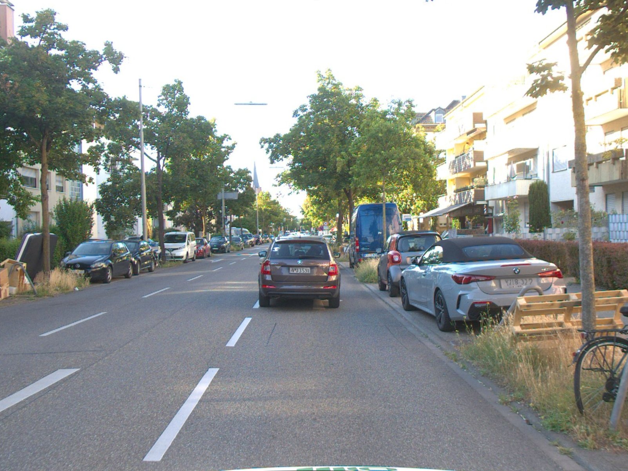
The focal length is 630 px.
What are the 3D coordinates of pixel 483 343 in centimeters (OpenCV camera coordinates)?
(194, 118, 724)

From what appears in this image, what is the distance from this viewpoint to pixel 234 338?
949 centimetres

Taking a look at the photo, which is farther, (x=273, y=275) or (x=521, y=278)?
(x=273, y=275)

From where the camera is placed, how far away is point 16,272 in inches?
718

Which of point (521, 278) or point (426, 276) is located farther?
point (426, 276)

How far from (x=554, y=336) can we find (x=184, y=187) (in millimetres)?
28670

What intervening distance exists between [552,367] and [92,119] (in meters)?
15.3

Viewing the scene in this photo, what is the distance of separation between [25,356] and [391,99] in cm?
1673

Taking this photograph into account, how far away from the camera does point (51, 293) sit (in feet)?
60.8

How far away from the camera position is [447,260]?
10514mm

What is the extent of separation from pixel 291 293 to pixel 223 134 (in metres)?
38.7

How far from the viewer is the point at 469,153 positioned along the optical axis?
158 feet

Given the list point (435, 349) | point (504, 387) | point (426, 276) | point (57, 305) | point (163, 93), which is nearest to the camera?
point (504, 387)

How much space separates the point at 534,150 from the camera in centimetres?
3898

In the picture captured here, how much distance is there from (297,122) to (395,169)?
822 inches

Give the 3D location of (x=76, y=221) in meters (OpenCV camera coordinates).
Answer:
(-11.57, -0.65, 30.87)

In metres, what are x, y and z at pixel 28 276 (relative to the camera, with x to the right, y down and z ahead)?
(-8.18, 1.10, 18.15)

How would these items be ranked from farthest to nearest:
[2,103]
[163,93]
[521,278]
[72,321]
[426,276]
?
1. [163,93]
2. [2,103]
3. [72,321]
4. [426,276]
5. [521,278]

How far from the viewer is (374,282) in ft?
66.9

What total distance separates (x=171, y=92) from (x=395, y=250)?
2252cm

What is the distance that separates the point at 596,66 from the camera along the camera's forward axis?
6.28m

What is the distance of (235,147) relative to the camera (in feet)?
166

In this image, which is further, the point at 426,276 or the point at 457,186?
the point at 457,186
